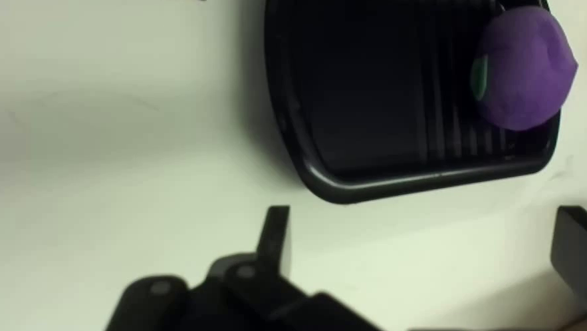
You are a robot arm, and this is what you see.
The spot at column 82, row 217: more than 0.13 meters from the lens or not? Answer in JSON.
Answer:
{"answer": true}
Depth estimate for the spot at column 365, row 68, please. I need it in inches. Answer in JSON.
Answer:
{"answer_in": 11.9}
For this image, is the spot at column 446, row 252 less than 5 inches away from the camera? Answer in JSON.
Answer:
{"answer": false}
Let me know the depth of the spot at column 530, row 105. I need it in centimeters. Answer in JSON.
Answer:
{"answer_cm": 31.4}
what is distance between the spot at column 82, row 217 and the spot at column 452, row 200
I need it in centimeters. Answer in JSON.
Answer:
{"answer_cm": 23.9}
